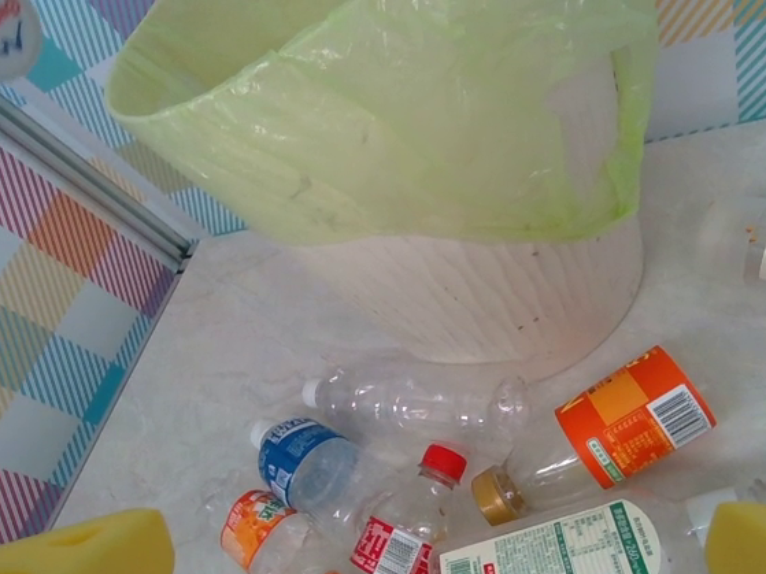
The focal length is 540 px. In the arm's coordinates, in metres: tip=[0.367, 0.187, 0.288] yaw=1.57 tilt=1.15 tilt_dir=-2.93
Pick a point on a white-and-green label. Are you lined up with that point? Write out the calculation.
White-and-green label: pixel (603, 548)
Going straight down, the gripper lands: below the image
Gap right in the image: about -0.008 m
Gap up in the image: about 0.047 m
Image right, in the arm's axes = (cos(yaw), sin(yaw)) = (cos(1.57), sin(1.57)) = (0.001, 1.000)
Image up, in the arm's axes = (-sin(yaw), cos(yaw)) = (-1.000, 0.001)
Move = gap right * image right + gap up * image up = -0.008 * (0.001, 1.000) + 0.047 * (-1.000, 0.001) = (-0.047, -0.008) m
Target = tip + move = (0.367, 0.187) + (-0.047, -0.008) = (0.320, 0.179) m
Distance to move = sqrt((-0.047)^2 + (-0.008)^2) = 0.048 m
Lined up (within 0.02 m)? 0.048 >= 0.02, so no
